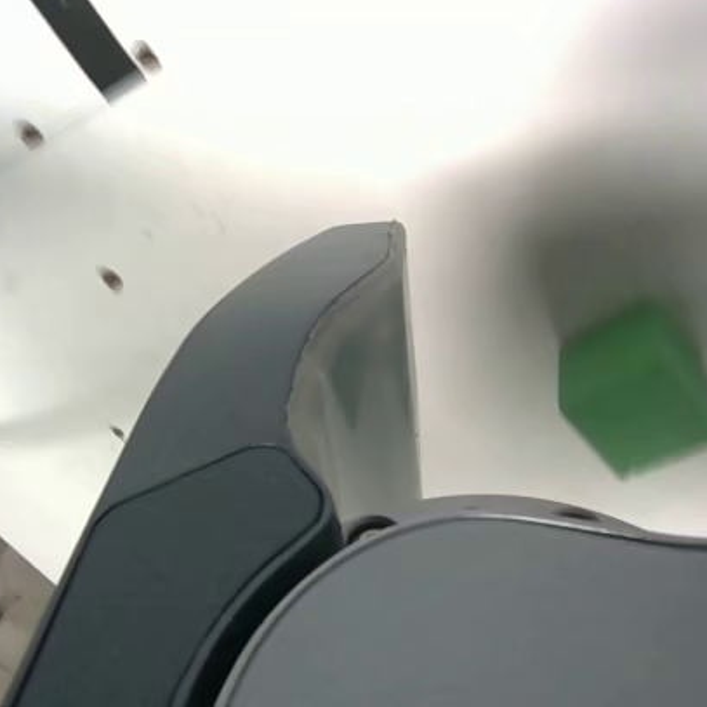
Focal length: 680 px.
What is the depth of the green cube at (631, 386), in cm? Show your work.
True size ≈ 5.3 cm
Opposite edges: (607, 320), (658, 462)
Size in the image = √((658 - 607)² + (462 - 320)²) = 151 px
Depth = focal length × true size / size in the image = 680 × 5.3 / 151 = 23.9 cm
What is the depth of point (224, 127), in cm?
24.3
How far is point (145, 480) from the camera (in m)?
0.073
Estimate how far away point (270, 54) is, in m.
0.224
